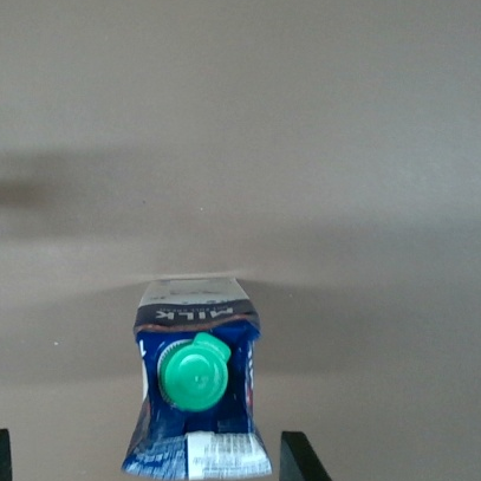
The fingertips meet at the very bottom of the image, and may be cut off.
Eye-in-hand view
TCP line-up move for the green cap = Right 1.8 centimeters / up 2.2 centimeters.
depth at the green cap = 20.4 centimeters.
